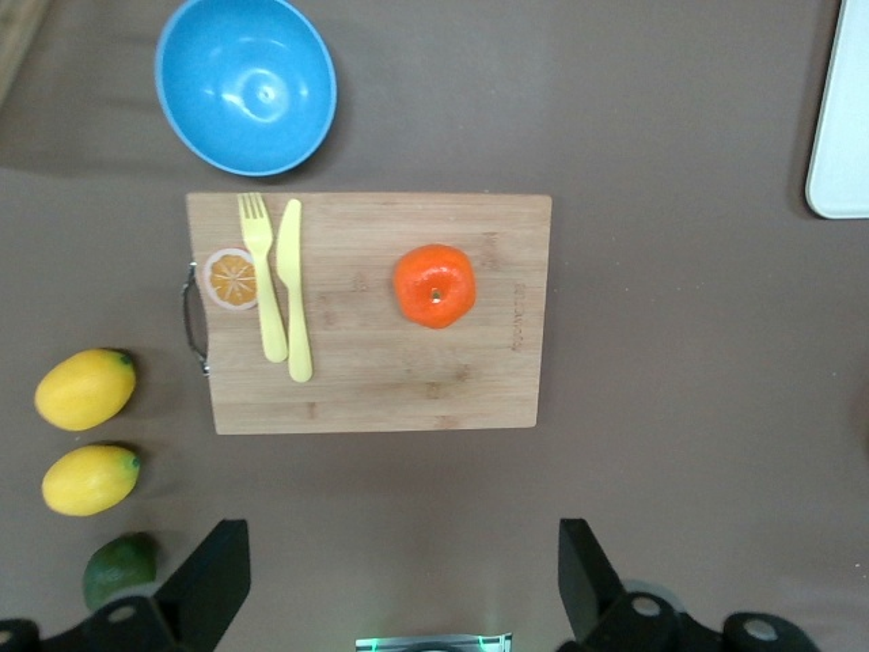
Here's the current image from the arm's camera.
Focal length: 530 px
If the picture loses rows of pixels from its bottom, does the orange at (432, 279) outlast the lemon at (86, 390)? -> yes
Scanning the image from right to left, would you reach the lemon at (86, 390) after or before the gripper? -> after
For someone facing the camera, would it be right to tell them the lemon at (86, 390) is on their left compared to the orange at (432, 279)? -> no
